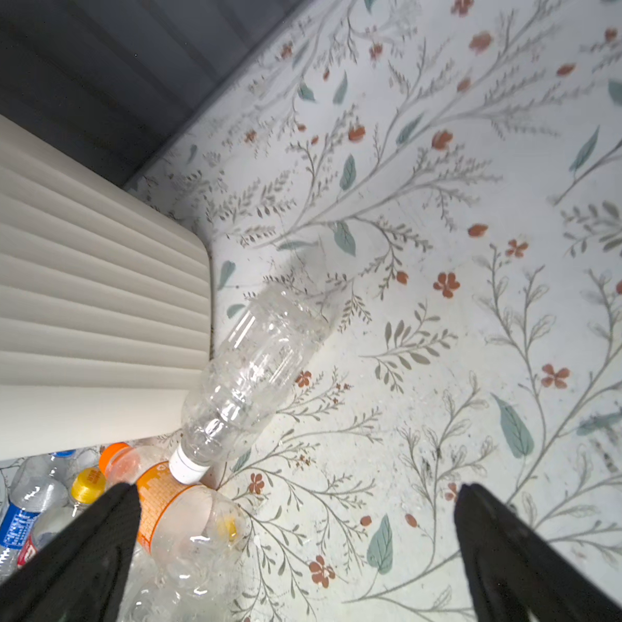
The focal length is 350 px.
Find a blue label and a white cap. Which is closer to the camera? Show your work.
Blue label: at (17, 523), depth ≈ 36.4 cm
White cap: at (186, 471), depth ≈ 26.9 cm
Comparison: 26.9 < 36.4
Closer: white cap
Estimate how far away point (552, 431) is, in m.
0.194
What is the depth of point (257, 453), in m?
0.291
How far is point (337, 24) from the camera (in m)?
0.339
